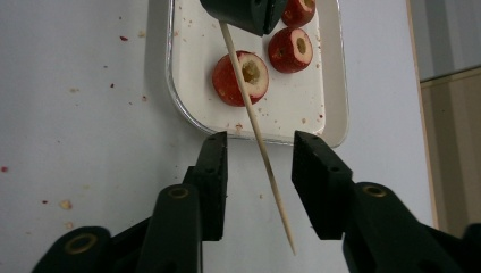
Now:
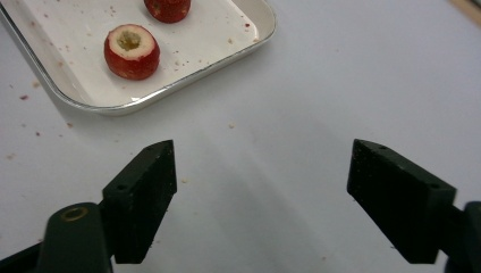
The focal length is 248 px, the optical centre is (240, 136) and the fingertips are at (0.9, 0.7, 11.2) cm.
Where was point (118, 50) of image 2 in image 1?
[240, 76]
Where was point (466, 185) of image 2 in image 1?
out of view
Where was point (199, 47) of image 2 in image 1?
[282, 108]
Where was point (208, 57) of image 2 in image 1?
[282, 122]
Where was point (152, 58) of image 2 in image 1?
[254, 101]
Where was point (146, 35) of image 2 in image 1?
[265, 79]
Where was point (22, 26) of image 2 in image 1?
out of view
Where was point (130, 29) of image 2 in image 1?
[257, 63]
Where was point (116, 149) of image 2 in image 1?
[168, 154]
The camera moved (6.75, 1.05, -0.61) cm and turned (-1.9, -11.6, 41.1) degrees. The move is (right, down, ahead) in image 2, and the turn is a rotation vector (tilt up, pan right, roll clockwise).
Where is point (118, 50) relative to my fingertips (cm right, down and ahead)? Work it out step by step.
Match in image 1: (240, 76)
Lens distortion: small
Without the rotation = (240, 76) rotated by (1.9, 11.6, -41.1) degrees = (244, 65)
Disparity in x = 244 - 118 = 126 px
Pixels from centre = 244 - 240 = 4 px
Depth = (focal length * move right - pixels from centre * move ahead) / disparity = (248 * 6.75 - 4 * (-0.61)) / 126 = (1674 - (-2.44)) / 126 = 1676.44 / 126 = 13.3 cm
Right of the camera = (x - centre x) * depth / focal length = (118 - 240) * 13.3 / 248 = -6.5 cm
Down from the camera = (y - centre y) * depth / focal length = (50 - 136) * 13.3 / 248 = -4.6 cm
From the fingertips = (right, down, depth) - fingertips = (-6.5, -4.6, 13.3) - (0.9, 0.7, 11.2) = (-7.4, -5.3, 2.1) cm
Would closing now pinch that exact spot? no
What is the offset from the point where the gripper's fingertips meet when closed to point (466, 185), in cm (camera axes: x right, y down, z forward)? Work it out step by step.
Match in image 1: out of view, so can't triangulate
Estimated depth ~ 17.7 cm
Right of the camera ~ 16.4 cm
Down from the camera ~ 3.6 cm
From the fingertips = (right, down, depth) - fingertips = (16.4, 3.6, 17.7) - (0.9, 0.7, 11.2) = (15.5, 2.9, 6.5) cm
Would closing now pinch that exact spot? no
